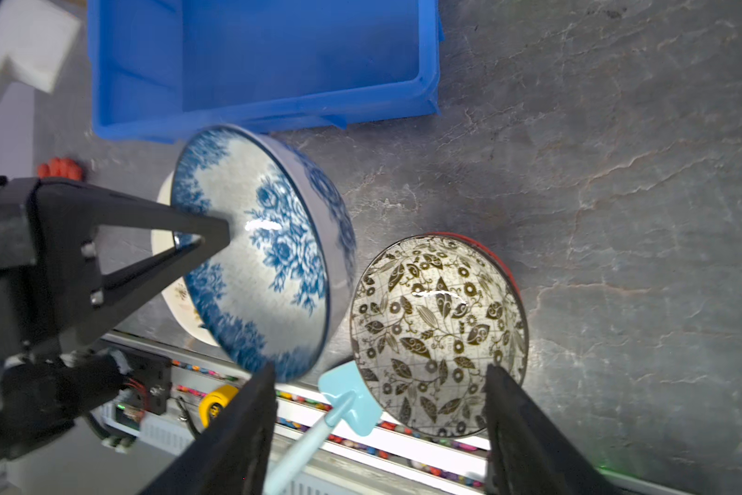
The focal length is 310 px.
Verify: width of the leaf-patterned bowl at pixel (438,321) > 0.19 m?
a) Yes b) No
b
